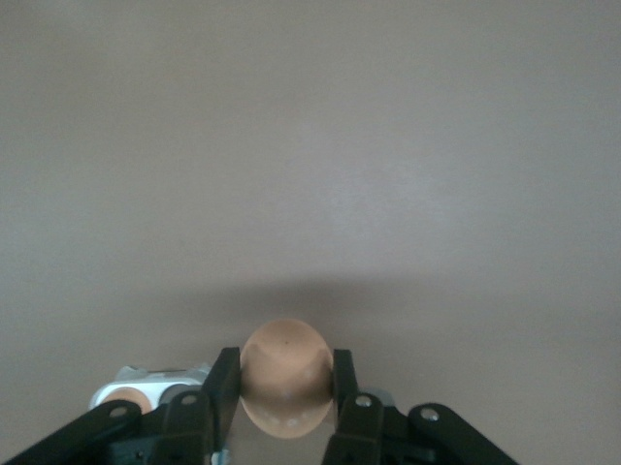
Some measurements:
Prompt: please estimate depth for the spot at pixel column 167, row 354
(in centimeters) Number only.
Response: 33.9

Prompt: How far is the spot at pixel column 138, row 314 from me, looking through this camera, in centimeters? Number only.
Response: 34.3

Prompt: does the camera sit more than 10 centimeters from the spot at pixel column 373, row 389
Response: Yes.

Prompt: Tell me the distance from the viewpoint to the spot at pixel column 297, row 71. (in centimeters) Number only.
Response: 33.8

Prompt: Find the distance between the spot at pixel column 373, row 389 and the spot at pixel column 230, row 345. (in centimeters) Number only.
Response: 12.9

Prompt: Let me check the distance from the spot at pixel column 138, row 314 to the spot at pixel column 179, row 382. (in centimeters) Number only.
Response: 7.8

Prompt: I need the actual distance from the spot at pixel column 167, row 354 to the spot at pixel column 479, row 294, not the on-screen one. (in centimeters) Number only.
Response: 28.0

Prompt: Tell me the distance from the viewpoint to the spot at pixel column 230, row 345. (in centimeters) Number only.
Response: 33.4

